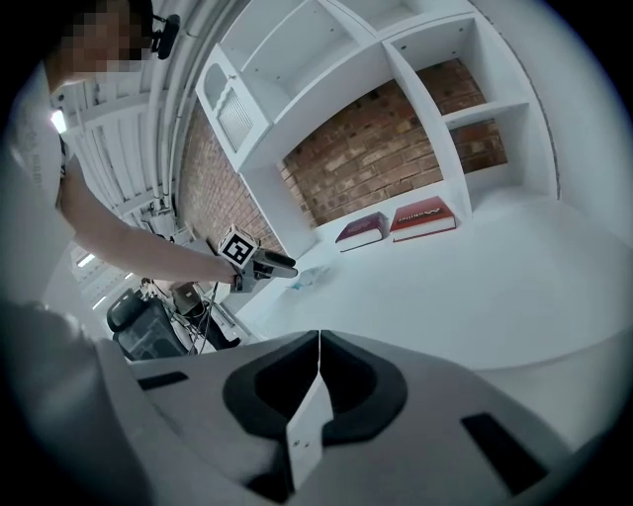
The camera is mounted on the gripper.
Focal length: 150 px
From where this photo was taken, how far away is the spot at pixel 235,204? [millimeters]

That's 1247 mm.

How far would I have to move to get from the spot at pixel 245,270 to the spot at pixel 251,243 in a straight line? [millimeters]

Estimated: 65 mm.

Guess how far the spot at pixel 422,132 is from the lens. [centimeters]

Its depth is about 41.1 cm.

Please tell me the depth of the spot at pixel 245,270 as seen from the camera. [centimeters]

32.7 cm.

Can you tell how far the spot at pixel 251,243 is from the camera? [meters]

That's 0.315 m.

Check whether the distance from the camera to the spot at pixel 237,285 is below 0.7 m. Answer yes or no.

yes

